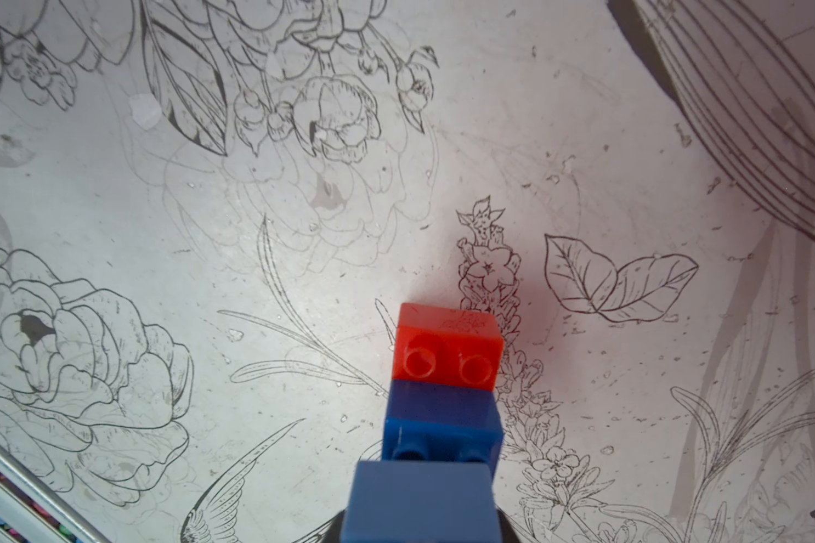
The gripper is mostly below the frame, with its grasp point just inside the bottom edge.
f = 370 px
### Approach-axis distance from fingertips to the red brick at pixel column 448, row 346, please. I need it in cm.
Approximately 3.1 centimeters.

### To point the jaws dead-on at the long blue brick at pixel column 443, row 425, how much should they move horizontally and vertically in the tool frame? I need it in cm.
The alignment correction needed for the long blue brick at pixel column 443, row 425 in gripper coordinates is 0.6 centimeters right and 2.2 centimeters up.

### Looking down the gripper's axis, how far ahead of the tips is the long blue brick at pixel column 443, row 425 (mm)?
Around 13 millimeters forward.

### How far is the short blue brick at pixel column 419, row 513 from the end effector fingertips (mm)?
Around 24 millimeters to the short blue brick at pixel column 419, row 513.

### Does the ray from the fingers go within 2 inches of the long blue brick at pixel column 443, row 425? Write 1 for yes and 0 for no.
1

